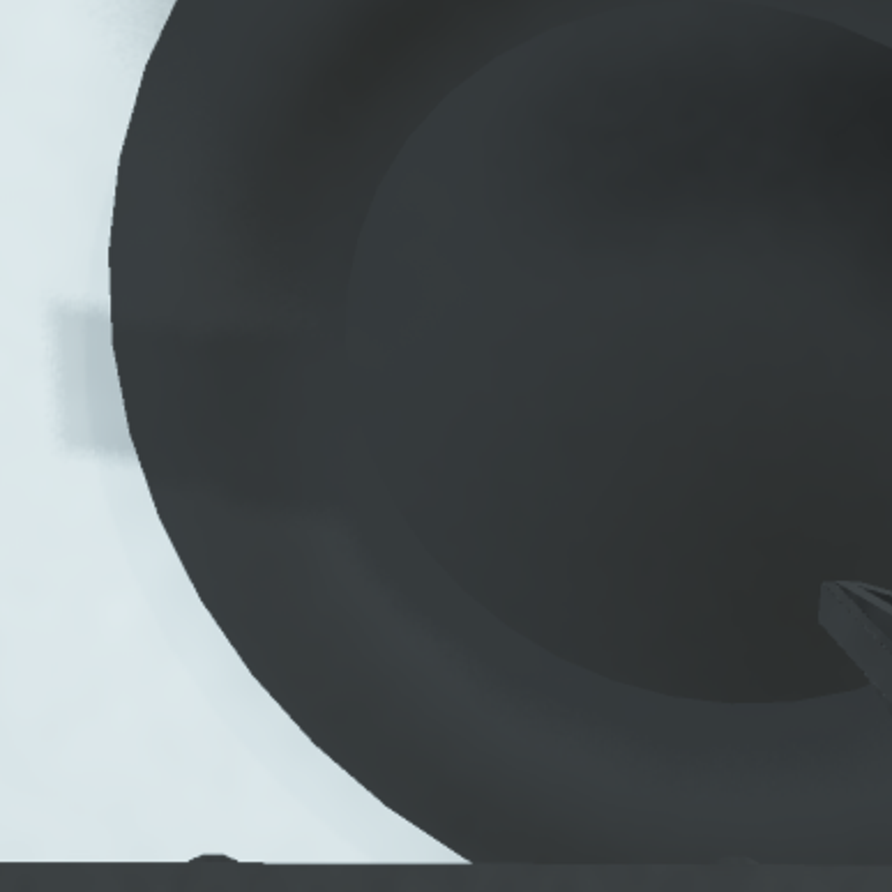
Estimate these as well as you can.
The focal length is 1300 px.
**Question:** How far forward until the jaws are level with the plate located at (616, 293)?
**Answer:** 8.1 centimetres

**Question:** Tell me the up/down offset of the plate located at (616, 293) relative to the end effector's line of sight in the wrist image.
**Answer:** 2.3 centimetres up

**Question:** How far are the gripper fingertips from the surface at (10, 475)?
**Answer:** 18.3 centimetres

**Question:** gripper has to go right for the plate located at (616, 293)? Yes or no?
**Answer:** yes

